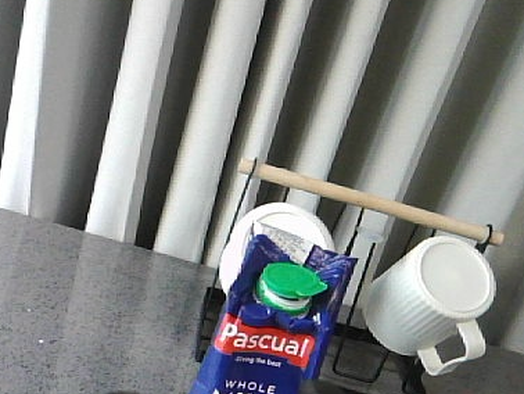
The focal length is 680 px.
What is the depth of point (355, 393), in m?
0.625
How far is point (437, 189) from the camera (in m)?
0.783
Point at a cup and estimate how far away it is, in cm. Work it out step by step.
Position in the image: (433, 296)
Edge pixels: (389, 350), (490, 266)
Size in the image = √((490 - 389)² + (350 - 266)²) = 131 px
True size ≈ 11.8 cm
Distance from the camera = focal length × true size / size in the image = 680 × 11.8 / 131 = 61.3 cm
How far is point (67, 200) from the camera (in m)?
0.809
